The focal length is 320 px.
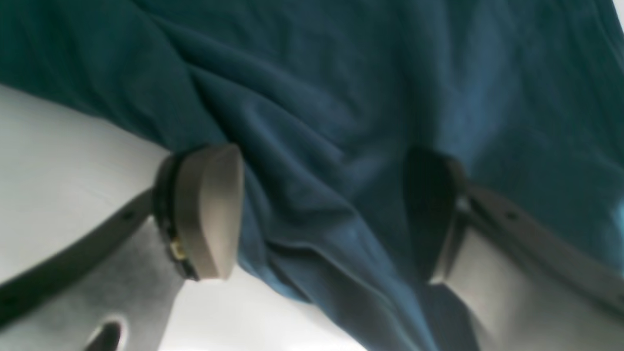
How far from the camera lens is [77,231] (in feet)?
0.60

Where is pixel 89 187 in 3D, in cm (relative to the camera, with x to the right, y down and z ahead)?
(-12.8, 0.7, 18.9)

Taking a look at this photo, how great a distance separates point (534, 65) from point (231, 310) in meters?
0.20

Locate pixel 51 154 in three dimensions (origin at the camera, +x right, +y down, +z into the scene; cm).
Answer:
(-15.6, -1.3, 19.6)

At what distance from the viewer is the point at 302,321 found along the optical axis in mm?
163

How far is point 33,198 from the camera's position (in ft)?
0.63

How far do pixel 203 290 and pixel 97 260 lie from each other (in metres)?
0.12

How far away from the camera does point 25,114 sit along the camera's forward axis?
0.20m

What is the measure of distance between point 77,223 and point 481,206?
0.21 m

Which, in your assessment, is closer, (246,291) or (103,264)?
(103,264)

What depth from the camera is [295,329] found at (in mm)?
163

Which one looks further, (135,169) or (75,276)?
(135,169)

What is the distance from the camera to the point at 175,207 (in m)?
0.08

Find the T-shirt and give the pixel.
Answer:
(325,92)

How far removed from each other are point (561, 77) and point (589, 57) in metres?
0.02

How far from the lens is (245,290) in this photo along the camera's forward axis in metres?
0.17

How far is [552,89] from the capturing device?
0.16 metres

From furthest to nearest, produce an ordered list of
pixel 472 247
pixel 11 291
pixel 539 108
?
pixel 539 108 > pixel 472 247 > pixel 11 291
